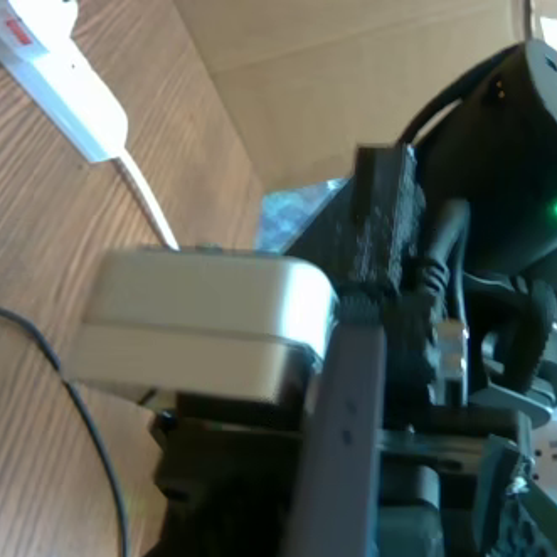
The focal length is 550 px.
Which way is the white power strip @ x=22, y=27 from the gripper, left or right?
left

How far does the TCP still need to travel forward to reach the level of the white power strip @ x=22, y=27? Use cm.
34 cm

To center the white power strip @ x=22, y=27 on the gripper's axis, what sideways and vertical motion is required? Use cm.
left by 23 cm / up by 8 cm

